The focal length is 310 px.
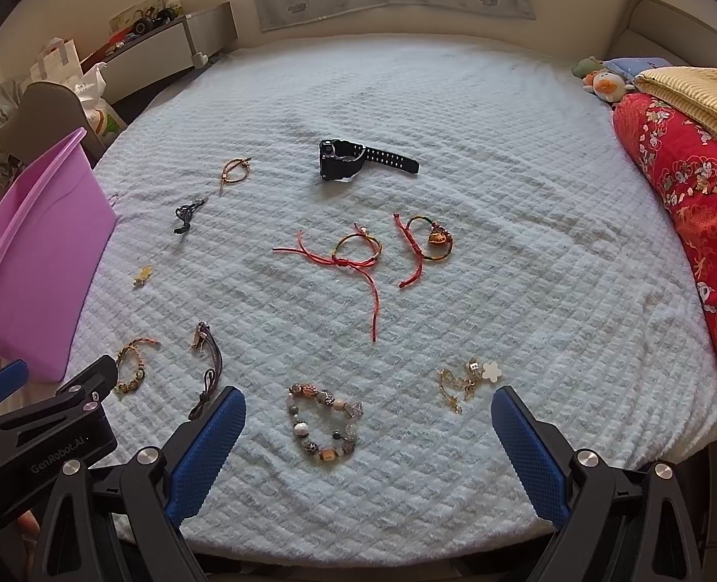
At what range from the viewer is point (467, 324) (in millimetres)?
280

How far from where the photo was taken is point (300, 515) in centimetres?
20.0

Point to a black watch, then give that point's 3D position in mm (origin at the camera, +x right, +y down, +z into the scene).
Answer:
(357, 162), at (-2, -168, 383)

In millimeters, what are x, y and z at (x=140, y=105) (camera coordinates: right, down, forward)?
(-824, -720, 802)

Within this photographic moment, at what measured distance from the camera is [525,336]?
0.270m

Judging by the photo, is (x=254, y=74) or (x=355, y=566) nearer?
(x=355, y=566)

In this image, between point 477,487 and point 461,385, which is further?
point 461,385

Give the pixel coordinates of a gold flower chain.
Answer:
[468,379]

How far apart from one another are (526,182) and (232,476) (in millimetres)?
505

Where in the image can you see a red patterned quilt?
(707, 230)

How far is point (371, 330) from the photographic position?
0.281m

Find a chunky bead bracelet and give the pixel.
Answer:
(324, 425)

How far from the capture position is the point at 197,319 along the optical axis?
0.981 feet

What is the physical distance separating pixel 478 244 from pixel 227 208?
1.061 feet

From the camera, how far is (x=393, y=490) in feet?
0.685

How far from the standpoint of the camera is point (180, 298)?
313 mm

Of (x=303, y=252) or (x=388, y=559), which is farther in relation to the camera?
(x=303, y=252)

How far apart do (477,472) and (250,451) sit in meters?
0.190

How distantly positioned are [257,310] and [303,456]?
149 mm

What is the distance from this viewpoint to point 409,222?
335 millimetres

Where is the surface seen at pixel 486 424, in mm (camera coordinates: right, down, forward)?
(108, 112, 230)
